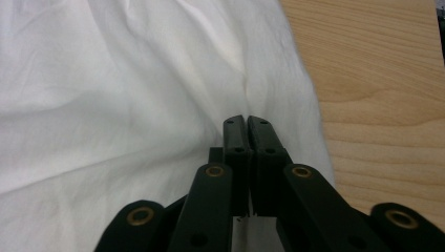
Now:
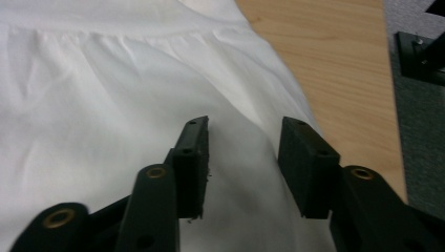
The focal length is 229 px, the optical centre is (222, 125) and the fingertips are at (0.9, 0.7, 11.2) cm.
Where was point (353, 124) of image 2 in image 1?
[397, 74]
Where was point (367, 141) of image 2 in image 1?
[413, 90]
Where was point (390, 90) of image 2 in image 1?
[439, 41]
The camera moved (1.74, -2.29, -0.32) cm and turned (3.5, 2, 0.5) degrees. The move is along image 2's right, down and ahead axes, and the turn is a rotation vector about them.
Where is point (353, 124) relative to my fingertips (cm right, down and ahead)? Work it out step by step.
Match in image 1: (397, 74)
Lens distortion: small
Without the rotation = (397, 74) rotated by (-3.5, -2, -0.5) degrees = (382, 88)
Shift in y = 88 − 124 = -36 px
Pixels from centre = 88 − 125 = -37 px
Depth = (focal length × move down − pixels from centre × move ahead) ÷ shift = (229 × (-2.29) − (-37) × (-0.32)) ÷ (-36) = (-524.41 − 11.84) ÷ (-36) = -536.25 ÷ (-36) = 14.9 cm
Right of the camera = (x − centre x) × depth ÷ focal length = (353 − 222) × 14.9 ÷ 229 = 8.5 cm
Down from the camera = (y − centre y) × depth ÷ focal length = (124 − 125) × 14.9 ÷ 229 = -0.1 cm
From the fingertips = (right, down, depth) − fingertips = (8.5, -0.1, 14.9) − (0.9, 0.7, 11.2) = (7.6, -0.8, 3.7) cm
Between the fingers? no
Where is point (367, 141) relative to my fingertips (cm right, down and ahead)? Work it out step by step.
Match in image 1: (413, 90)
Lens distortion: small
Without the rotation = (413, 90) rotated by (-3.5, -2, -0.5) degrees = (398, 103)
Shift in y = 103 − 141 = -38 px
Pixels from centre = 103 − 125 = -22 px
Depth = (focal length × move down − pixels from centre × move ahead) ÷ shift = (229 × (-2.29) − (-22) × (-0.32)) ÷ (-38) = (-524.41 − 7.04) ÷ (-38) = -531.45 ÷ (-38) = 14.0 cm
Right of the camera = (x − centre x) × depth ÷ focal length = (367 − 222) × 14.0 ÷ 229 = 8.9 cm
Down from the camera = (y − centre y) × depth ÷ focal length = (141 − 125) × 14.0 ÷ 229 = 1.0 cm
From the fingertips = (right, down, depth) − fingertips = (8.9, 1.0, 14.0) − (0.9, 0.7, 11.2) = (8.0, 0.3, 2.8) cm
Between the fingers? no
